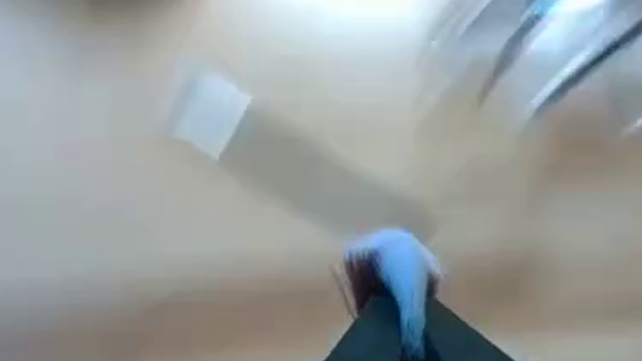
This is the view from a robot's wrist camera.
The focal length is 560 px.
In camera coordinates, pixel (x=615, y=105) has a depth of 0.257 m.
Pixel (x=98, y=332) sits 0.194 m from the camera.
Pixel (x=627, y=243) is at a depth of 0.229 m.
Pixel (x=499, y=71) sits 0.256 m from the camera.
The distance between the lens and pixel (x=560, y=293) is 0.217 m.
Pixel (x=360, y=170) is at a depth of 0.229 m.
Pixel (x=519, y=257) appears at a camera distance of 0.222 m.
